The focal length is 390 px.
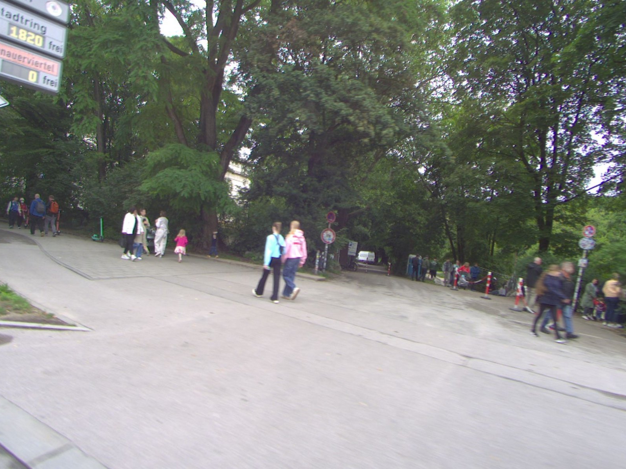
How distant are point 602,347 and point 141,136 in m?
15.7

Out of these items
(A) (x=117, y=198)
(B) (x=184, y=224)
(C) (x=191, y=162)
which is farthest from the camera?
(A) (x=117, y=198)

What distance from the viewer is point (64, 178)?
19.8 metres

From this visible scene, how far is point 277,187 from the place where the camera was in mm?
15665

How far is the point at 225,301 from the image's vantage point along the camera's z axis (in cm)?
763

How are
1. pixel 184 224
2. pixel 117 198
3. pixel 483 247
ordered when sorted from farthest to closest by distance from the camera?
pixel 483 247
pixel 117 198
pixel 184 224

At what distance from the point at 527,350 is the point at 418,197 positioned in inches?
1425

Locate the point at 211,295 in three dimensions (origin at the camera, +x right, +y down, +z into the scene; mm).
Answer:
(-2153, 1254, 8043)

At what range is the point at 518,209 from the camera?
2185cm

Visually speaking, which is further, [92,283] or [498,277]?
[498,277]

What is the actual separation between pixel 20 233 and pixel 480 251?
135 feet

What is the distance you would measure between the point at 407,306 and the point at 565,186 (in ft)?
71.0

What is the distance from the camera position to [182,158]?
13948mm

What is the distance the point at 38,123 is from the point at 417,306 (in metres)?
27.4

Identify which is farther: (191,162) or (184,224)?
(184,224)

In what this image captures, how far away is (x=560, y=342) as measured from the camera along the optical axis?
7.92 meters

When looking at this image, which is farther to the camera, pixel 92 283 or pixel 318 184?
pixel 318 184

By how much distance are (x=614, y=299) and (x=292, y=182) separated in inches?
458

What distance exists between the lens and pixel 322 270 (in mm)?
16024

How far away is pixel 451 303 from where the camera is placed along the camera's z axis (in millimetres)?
11981

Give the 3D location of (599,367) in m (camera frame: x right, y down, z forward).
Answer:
(4.54, 2.04, 6.36)

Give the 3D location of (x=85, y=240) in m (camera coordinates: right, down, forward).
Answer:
(-10.86, 0.26, 17.83)

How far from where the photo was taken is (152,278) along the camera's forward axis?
369 inches
